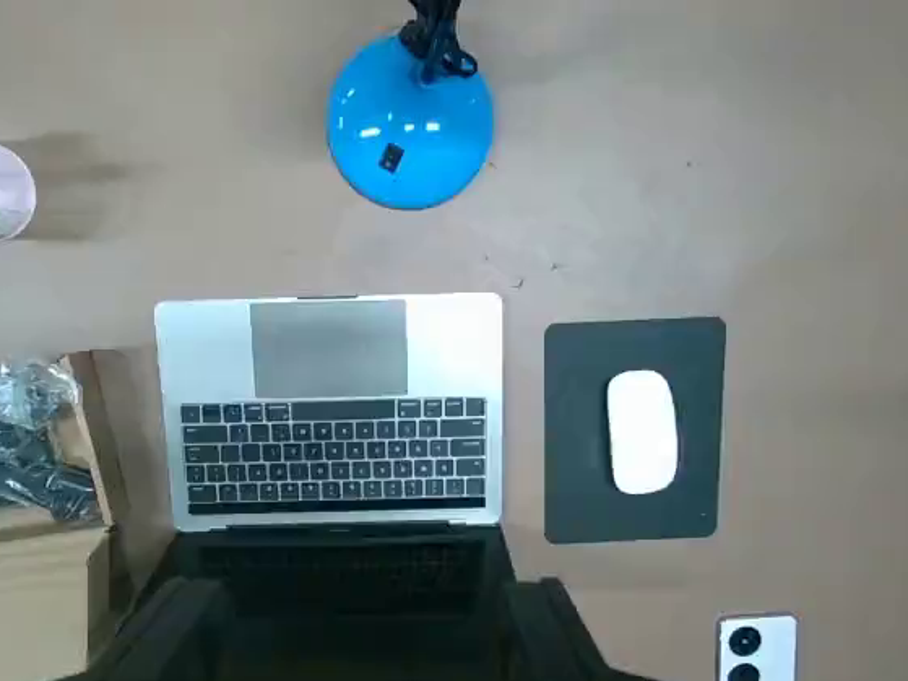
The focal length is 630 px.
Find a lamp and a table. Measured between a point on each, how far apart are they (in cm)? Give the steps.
Lamp: pixel (410, 114), depth ≈ 52.1 cm
Table: pixel (806, 164), depth ≈ 53.4 cm
Gap across the image ≈ 34.2 cm
Depth gap = 53.4 - 52.1 = 1.3 cm
Total distance = sqrt(gap across the image^2 + depth gap^2) = sqrt(34.2^2 + 1.3^2) = 34.2 cm
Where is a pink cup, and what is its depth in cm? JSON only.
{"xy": [10, 200], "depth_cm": 50.4}
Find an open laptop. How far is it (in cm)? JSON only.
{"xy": [330, 423], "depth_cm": 56.8}
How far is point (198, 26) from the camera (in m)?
0.514
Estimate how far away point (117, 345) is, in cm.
56.0
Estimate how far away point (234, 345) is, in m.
0.554
